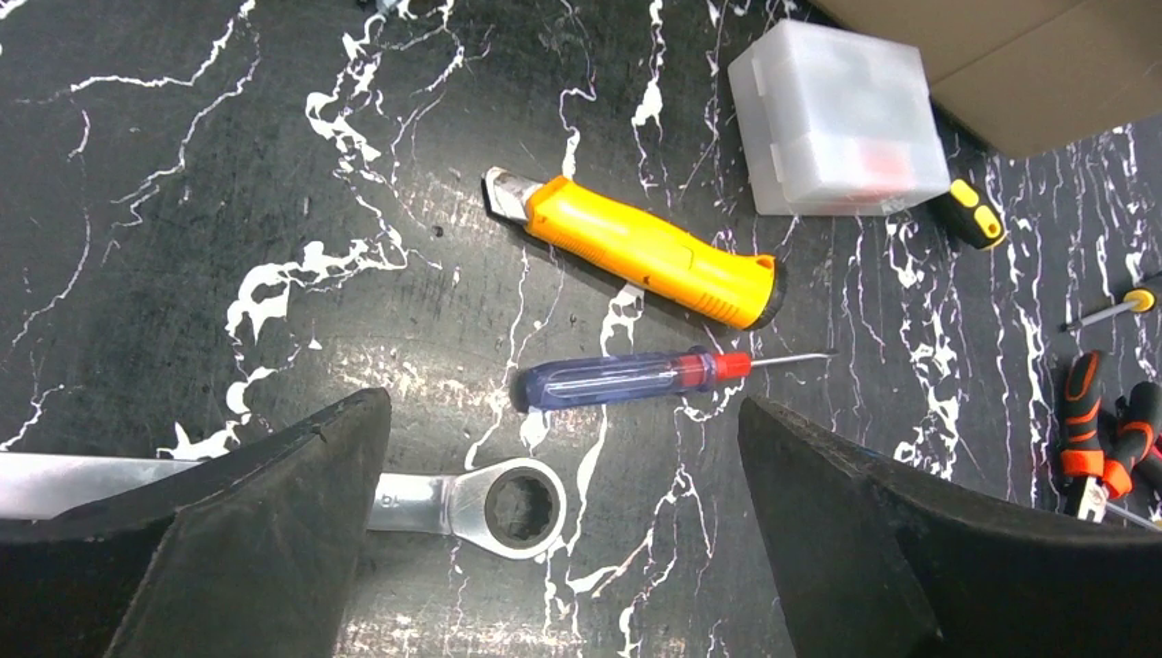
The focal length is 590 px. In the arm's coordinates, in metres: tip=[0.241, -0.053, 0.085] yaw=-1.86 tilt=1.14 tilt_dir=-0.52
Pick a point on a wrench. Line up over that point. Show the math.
Wrench: pixel (425, 503)
Going straight down, the gripper lands at: (468, 422)
Gap right in the image ≈ -0.016 m
Gap up in the image ≈ -0.028 m
Image right, in the arm's axes = (cos(yaw), sin(yaw)) = (cos(-1.86), sin(-1.86)) = (-0.285, -0.958)
Image up, in the arm's axes = (-sin(yaw), cos(yaw)) = (0.958, -0.285)
Move = gap right × image right + gap up × image up = -0.016 × (-0.285, -0.958) + (-0.028) × (0.958, -0.285) = (-0.022, 0.023) m
Target = tip + move = (0.241, -0.053) + (-0.022, 0.023) = (0.219, -0.030) m
Distance to move = √((-0.022)² + 0.023²) = 0.032 m
Lined up before moving (within 0.02 m)? 0.032 ≥ 0.02, so no
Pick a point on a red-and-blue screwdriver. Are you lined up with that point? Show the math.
Red-and-blue screwdriver: pixel (603, 380)
Going straight down, the gripper lands at: (468, 422)
Gap right in the image ≈ 0.050 m
Gap up in the image ≈ 0.017 m
Image right, in the arm's axes = (cos(yaw), sin(yaw)) = (cos(-1.86), sin(-1.86)) = (-0.285, -0.958)
Image up, in the arm's axes = (-sin(yaw), cos(yaw)) = (0.958, -0.285)
Move = gap right × image right + gap up × image up = 0.050 × (-0.285, -0.958) + 0.017 × (0.958, -0.285) = (0.002, -0.053) m
Target = tip + move = (0.241, -0.053) + (0.002, -0.053) = (0.243, -0.106) m
Distance to move = √(0.002² + (-0.053)²) = 0.053 m
Lined up (within 0.02 m)? 0.053 ≥ 0.02, so no
